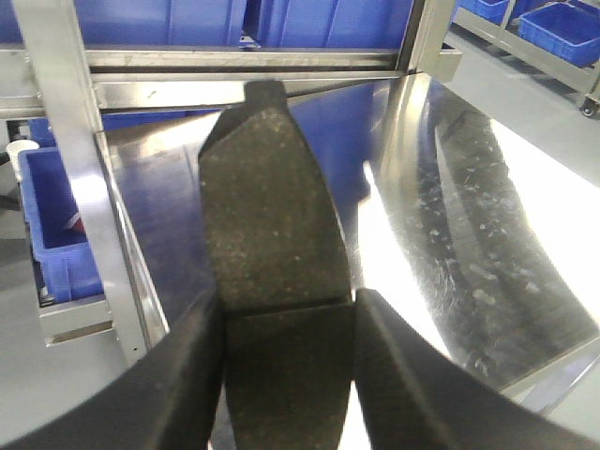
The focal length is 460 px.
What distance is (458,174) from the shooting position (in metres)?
0.656

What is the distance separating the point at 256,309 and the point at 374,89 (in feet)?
2.554

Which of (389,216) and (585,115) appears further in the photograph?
(585,115)

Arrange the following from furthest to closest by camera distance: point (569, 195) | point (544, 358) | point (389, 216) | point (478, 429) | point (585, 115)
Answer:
point (585, 115), point (569, 195), point (389, 216), point (544, 358), point (478, 429)

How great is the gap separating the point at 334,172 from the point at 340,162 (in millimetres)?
29

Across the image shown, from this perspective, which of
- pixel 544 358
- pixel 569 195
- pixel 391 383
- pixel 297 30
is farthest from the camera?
pixel 297 30

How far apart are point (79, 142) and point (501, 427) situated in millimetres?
690

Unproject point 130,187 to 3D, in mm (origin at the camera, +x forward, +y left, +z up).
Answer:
(585, 200, 21)

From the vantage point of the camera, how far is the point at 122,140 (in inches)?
26.01

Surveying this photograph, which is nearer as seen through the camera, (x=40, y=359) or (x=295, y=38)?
(x=295, y=38)

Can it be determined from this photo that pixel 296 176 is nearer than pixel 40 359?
Yes

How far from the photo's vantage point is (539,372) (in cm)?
43.0

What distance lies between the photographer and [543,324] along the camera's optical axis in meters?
0.470

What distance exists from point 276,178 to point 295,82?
0.723m

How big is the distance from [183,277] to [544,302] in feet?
1.248

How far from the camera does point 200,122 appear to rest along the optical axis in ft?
2.330

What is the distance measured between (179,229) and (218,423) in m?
0.246

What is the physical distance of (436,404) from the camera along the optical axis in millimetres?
68

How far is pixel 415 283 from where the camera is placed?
49.7cm

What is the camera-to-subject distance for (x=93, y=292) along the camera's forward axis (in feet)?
3.153

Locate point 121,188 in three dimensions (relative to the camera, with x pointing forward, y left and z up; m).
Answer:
(0.582, 0.210, 0.020)

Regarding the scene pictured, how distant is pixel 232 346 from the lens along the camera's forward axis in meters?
0.114

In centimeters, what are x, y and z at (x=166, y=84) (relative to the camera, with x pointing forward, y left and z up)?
(69.0, 18.2, 17.8)
